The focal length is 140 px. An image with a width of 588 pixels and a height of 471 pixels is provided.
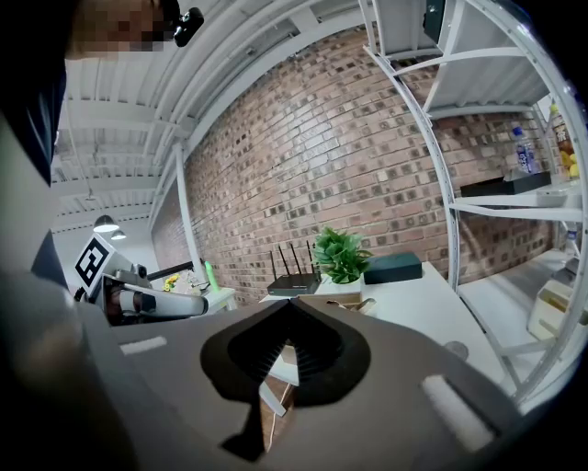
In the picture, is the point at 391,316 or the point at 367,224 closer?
the point at 391,316

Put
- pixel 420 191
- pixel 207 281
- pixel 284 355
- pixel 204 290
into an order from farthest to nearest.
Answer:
1. pixel 207 281
2. pixel 204 290
3. pixel 420 191
4. pixel 284 355

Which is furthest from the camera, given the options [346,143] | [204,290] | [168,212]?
[168,212]

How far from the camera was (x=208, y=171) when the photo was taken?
125.7 cm

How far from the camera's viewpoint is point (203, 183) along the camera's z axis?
4.362ft

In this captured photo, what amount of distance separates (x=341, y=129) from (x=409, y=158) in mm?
365

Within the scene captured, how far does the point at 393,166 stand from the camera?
0.53 meters

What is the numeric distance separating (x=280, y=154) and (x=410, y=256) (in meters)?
0.89

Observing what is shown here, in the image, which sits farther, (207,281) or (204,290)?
(207,281)

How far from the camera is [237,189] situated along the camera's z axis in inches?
41.39

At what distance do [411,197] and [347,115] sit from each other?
0.52 metres

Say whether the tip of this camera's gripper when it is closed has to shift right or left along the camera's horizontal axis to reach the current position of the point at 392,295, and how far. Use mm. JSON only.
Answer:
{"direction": "right", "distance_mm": 359}

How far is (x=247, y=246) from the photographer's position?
3.583 ft

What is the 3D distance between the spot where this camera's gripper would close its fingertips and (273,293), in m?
0.63

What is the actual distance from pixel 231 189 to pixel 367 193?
1.00 m

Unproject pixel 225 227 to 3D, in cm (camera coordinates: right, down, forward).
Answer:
(-61.2, -3.1, 121.0)

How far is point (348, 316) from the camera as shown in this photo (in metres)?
0.07

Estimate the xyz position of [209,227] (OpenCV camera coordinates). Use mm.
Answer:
(-900, -36, 1381)

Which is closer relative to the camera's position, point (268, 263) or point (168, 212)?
point (268, 263)

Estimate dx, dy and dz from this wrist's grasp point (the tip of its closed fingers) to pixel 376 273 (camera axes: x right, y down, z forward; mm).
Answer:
(349, 121, 398)

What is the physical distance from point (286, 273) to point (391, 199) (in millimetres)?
770

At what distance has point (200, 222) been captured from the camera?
147.0 cm

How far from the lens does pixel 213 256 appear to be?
4.671ft

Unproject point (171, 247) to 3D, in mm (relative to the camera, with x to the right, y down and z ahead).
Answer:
(-2602, 364, 2442)

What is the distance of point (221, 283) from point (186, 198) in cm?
108.0

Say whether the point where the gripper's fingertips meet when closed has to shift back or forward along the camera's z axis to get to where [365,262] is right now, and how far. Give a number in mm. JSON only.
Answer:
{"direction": "forward", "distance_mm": 345}

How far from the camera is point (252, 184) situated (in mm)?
965
